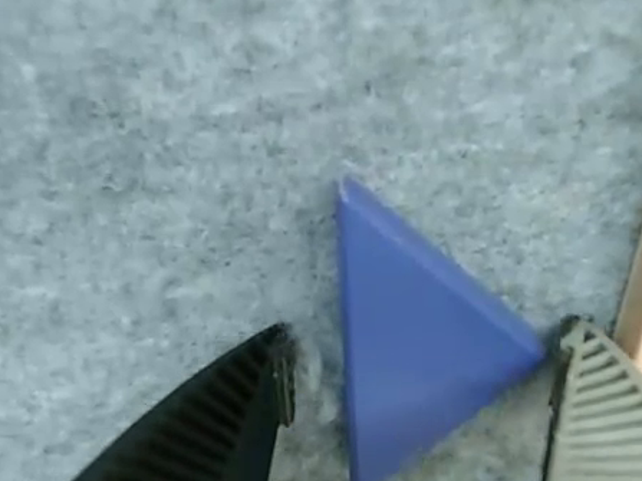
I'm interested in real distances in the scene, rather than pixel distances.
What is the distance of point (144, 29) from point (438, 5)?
0.133 ft

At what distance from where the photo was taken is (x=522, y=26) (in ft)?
0.296

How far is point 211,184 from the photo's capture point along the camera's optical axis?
0.335ft

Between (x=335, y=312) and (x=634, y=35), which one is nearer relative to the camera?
(x=634, y=35)

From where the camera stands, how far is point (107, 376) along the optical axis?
0.121 metres

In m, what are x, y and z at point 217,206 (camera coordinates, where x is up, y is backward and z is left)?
(0.006, -0.104, 0.017)

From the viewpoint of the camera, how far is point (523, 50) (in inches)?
3.62

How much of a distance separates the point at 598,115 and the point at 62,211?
84 mm

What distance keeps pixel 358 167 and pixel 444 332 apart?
3.1 centimetres

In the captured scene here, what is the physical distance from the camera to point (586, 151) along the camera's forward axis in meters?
0.099

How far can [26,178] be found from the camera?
0.102 meters

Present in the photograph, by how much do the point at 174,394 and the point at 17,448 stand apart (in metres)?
0.048

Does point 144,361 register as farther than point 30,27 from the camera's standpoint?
Yes

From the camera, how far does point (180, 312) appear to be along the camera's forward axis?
0.373ft

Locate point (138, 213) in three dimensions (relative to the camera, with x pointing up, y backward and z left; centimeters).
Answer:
(0.4, -10.5, 2.9)

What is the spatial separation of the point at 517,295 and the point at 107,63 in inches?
2.97

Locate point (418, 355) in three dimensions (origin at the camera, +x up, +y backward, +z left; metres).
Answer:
(-0.019, -0.109, -0.017)

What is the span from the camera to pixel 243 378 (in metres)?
0.107

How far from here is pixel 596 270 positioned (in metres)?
0.110

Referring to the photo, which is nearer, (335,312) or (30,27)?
(30,27)

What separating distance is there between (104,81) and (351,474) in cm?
8.4
